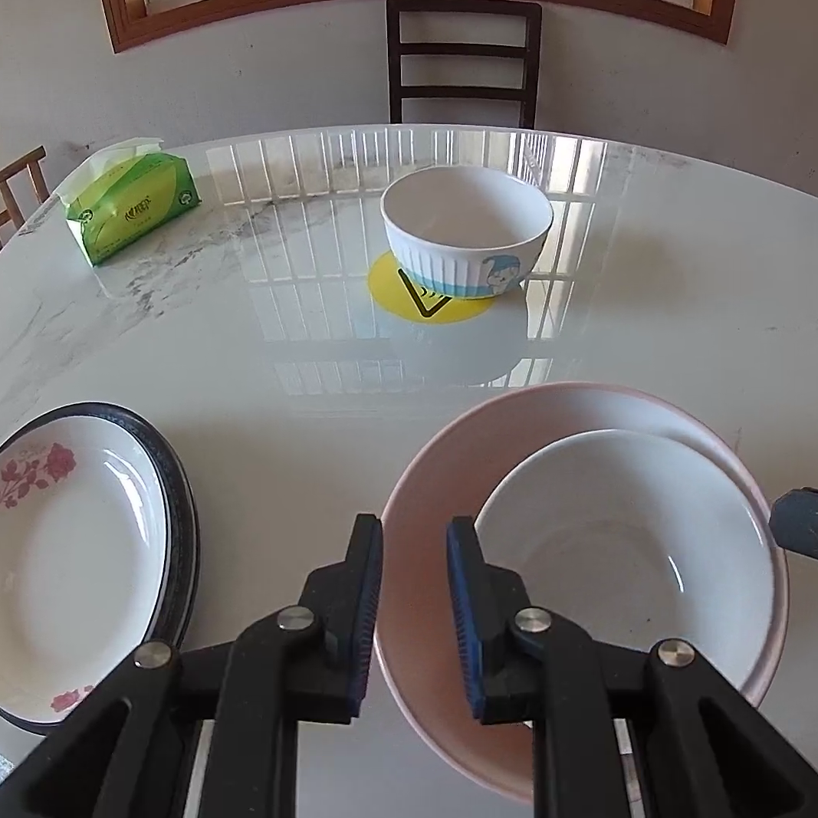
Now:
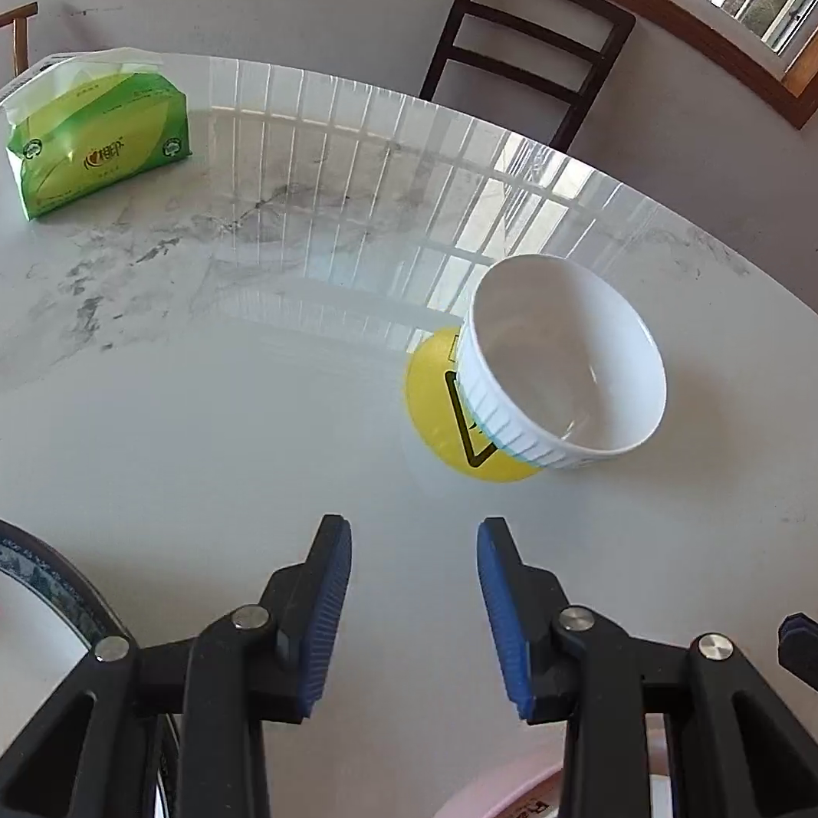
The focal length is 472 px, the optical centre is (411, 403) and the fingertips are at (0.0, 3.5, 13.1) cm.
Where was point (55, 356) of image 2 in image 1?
[123, 329]
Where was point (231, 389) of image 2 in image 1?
[246, 312]
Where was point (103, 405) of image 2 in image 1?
[159, 343]
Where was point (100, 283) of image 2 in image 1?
[150, 284]
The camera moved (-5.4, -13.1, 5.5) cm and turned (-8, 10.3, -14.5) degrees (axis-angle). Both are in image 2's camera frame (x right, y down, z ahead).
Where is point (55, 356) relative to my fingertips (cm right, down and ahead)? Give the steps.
Match in image 1: (123, 329)
Lens distortion: too large to triangulate
Depth: about 19.8 cm
Right of the camera: about -19.0 cm
Down from the camera: about -2.5 cm
From the fingertips = (right, down, depth) - fingertips = (-19.0, -2.5, 19.8) - (0.0, 3.5, 13.1) = (-19.0, -6.0, 6.7) cm
Would the fingertips close on that exact spot? no
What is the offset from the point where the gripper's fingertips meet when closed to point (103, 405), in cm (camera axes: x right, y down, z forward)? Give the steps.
Match in image 1: (159, 343)
Lens distortion: too large to triangulate
Depth: about 19.6 cm
Right of the camera: about -15.2 cm
Down from the camera: about 0.1 cm
From the fingertips = (right, down, depth) - fingertips = (-15.2, 0.1, 19.6) - (0.0, 3.5, 13.1) = (-15.2, -3.4, 6.5) cm
Would the fingertips close on that exact spot? no
